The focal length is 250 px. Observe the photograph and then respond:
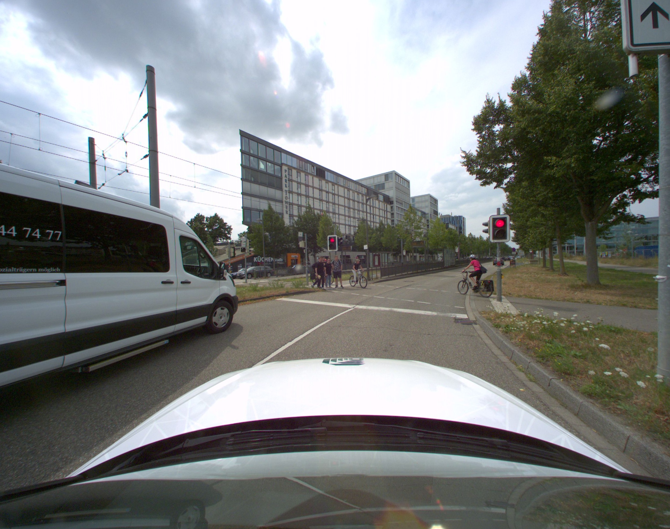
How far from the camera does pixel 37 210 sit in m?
2.55

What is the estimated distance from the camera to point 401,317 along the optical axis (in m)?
6.84

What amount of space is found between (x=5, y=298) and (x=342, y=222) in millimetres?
78330

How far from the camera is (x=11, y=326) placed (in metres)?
2.30

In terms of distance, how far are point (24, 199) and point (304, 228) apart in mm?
44869

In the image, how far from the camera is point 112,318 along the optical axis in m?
3.18

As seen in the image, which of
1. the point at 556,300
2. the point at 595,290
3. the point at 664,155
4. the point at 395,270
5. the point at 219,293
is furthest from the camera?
the point at 395,270

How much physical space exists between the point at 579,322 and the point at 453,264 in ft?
122

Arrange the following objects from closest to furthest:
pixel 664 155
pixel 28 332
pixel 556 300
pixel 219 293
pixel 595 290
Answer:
pixel 28 332, pixel 664 155, pixel 219 293, pixel 556 300, pixel 595 290

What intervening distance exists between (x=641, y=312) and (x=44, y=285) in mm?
12058

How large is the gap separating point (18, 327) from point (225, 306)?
314cm

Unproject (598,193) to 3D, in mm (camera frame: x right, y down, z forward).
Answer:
(11663, -3098, 11314)

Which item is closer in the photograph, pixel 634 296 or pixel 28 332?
pixel 28 332

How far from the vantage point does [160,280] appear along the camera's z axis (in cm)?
386

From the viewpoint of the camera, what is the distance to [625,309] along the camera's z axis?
7231mm

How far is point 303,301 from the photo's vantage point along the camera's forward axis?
9.54 m

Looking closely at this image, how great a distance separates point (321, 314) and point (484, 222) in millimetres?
7215

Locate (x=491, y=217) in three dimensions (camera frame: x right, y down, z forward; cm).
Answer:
(559, -167, 922)

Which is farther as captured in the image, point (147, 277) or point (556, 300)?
point (556, 300)

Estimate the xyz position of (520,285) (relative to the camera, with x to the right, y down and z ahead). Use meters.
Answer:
(9.71, 1.20, 13.45)

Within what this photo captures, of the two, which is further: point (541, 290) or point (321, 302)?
point (541, 290)

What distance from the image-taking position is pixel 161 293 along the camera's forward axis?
3886mm

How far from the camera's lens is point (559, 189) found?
12793 mm
